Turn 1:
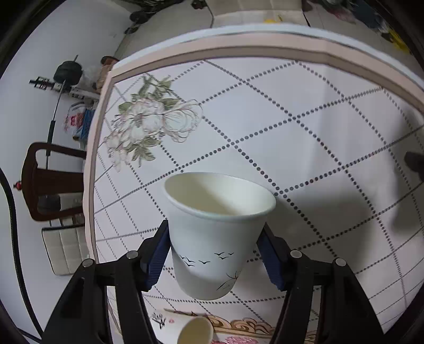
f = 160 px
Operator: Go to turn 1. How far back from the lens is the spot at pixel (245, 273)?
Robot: around 16.1 cm
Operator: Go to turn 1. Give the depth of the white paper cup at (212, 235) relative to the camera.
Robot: around 7.6 cm
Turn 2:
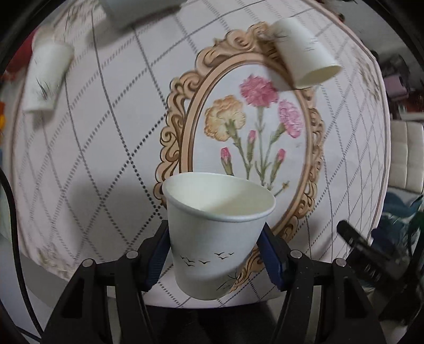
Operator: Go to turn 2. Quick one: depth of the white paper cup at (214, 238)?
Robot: around 7.6 cm
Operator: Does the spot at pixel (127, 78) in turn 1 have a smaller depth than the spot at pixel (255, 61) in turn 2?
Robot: no
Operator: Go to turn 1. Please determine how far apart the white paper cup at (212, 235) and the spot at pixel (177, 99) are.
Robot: around 18.2 cm
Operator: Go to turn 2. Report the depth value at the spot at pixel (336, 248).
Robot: around 24.0 cm
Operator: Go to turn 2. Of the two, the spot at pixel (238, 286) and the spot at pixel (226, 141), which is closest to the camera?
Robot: the spot at pixel (226, 141)
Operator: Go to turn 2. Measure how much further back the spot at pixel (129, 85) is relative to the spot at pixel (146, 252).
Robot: around 6.4 cm
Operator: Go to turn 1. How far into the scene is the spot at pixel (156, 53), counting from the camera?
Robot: around 20.8 cm
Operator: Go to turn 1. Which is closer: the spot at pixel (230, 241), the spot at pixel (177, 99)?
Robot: the spot at pixel (230, 241)
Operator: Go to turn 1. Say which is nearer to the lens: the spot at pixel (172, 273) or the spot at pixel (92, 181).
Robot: the spot at pixel (172, 273)
